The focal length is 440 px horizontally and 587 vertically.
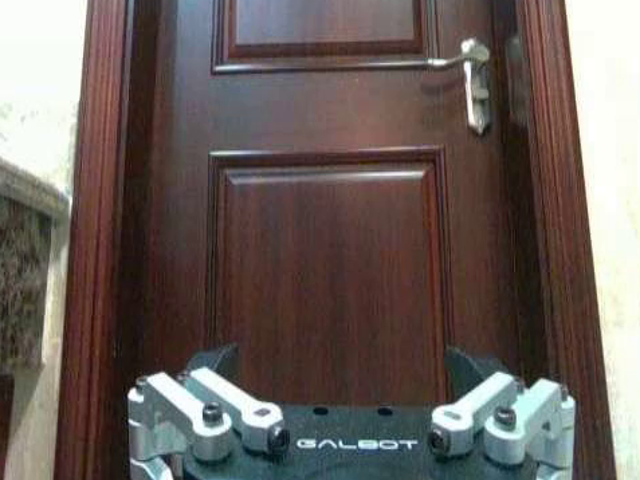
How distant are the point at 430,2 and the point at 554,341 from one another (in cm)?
54.2

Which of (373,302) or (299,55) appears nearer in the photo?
(373,302)

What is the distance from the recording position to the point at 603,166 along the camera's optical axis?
725 mm

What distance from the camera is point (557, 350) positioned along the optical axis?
2.232 feet

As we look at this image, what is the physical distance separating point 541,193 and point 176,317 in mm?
653

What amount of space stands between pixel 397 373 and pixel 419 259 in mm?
160

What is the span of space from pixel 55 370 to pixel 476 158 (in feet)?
2.538

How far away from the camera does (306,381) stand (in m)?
0.785

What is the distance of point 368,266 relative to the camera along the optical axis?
31.92 inches

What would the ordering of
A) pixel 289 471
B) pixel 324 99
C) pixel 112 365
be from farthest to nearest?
pixel 324 99 → pixel 112 365 → pixel 289 471

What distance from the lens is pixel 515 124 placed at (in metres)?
0.790

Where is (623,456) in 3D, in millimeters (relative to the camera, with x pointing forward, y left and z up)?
(664, -457, -244)

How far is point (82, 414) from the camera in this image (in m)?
0.653

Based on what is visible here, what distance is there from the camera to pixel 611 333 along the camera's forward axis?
2.259ft

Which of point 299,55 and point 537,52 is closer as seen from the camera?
point 537,52

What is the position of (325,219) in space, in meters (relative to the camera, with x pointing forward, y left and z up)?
(0.822, -0.010, 0.030)

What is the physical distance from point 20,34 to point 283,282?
0.574 metres

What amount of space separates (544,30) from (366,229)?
1.335 ft

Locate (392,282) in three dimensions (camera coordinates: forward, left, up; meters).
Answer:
(0.806, -0.133, -0.057)

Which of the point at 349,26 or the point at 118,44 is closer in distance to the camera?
the point at 118,44

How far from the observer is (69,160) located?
71.5cm

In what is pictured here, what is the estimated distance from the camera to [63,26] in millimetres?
762

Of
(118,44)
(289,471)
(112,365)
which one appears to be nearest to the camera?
(289,471)
